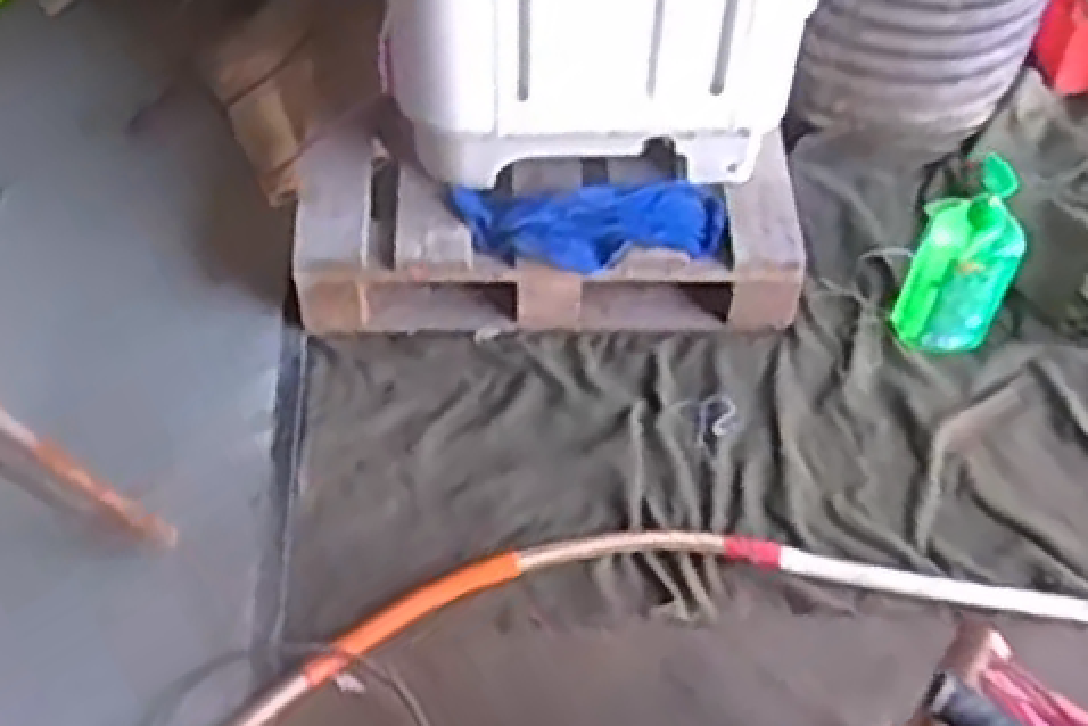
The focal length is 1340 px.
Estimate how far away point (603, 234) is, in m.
1.449
